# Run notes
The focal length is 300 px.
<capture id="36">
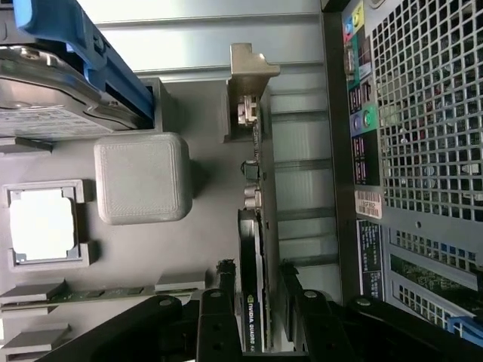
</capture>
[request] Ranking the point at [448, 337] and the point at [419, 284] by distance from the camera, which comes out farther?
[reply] The point at [419, 284], I'd say.
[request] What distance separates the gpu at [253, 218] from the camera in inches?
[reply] The camera is 6.4 inches from the gpu at [253, 218].
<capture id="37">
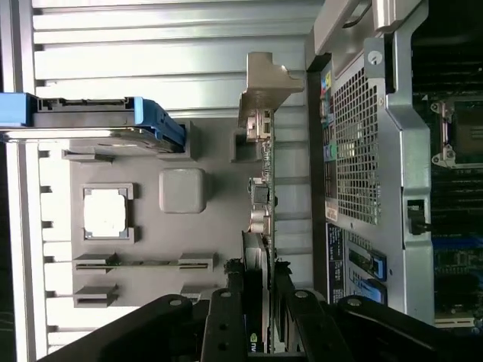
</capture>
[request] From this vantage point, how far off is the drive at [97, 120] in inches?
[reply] Close to 7.1 inches.
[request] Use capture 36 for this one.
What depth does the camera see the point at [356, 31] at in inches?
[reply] Looks like 8.1 inches.
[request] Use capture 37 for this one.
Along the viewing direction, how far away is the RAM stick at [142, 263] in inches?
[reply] It's about 12.7 inches away.
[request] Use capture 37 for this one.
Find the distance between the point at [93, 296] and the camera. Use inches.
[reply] It's 12.0 inches away.
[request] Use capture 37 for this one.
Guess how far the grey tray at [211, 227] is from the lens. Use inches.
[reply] Roughly 13.0 inches.
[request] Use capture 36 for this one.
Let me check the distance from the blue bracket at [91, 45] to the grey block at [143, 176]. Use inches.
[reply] About 1.9 inches.
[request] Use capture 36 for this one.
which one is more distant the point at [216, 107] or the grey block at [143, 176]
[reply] I'd go with the point at [216, 107].
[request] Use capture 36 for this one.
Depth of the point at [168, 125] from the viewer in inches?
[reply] Estimated at 8.2 inches.
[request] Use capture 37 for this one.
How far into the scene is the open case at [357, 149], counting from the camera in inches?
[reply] Looks like 9.0 inches.
